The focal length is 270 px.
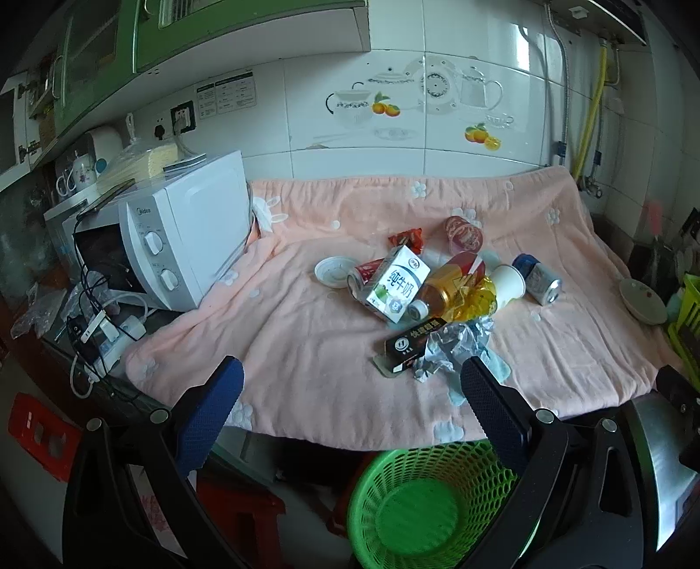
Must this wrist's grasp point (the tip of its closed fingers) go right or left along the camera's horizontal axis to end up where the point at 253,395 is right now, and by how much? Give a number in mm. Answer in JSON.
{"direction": "left", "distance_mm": 129}

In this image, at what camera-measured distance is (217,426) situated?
0.081 meters

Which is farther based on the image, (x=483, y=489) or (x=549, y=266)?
(x=549, y=266)

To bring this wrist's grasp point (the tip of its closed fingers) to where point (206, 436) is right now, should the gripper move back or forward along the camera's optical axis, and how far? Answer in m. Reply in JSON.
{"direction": "back", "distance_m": 0.058}

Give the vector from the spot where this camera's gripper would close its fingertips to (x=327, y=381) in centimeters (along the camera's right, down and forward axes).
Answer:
(-3.4, 9.5, 21.0)

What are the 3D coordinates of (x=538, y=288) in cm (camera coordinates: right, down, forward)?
(35.3, 1.0, 42.6)

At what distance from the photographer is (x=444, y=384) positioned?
0.329 meters

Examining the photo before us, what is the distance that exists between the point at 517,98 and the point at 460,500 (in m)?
0.923

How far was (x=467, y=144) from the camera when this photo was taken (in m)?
0.548

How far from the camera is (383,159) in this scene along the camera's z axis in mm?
595

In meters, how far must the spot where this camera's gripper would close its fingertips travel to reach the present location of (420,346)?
0.258

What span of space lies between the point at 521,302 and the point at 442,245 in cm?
24.4

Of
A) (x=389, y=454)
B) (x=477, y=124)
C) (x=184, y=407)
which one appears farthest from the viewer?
(x=477, y=124)

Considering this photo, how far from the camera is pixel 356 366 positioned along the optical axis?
36.1 centimetres

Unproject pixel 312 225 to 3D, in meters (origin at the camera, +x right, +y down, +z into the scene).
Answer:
(-0.101, -0.145, 0.667)

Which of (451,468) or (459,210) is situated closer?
(451,468)

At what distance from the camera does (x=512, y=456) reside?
0.198 feet

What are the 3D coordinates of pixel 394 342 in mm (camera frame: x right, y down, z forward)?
(59, 84, 370)

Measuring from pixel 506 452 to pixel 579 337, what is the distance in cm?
47.0

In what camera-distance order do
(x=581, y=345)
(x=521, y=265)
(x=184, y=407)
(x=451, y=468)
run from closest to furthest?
1. (x=184, y=407)
2. (x=581, y=345)
3. (x=451, y=468)
4. (x=521, y=265)

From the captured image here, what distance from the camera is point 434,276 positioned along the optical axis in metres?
0.423

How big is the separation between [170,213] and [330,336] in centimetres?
32.0

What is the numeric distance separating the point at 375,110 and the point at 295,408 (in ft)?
1.984

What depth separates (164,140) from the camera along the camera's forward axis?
56.1cm

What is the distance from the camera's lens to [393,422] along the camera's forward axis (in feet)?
0.932

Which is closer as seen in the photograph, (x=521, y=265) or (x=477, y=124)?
(x=521, y=265)

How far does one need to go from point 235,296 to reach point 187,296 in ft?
0.315
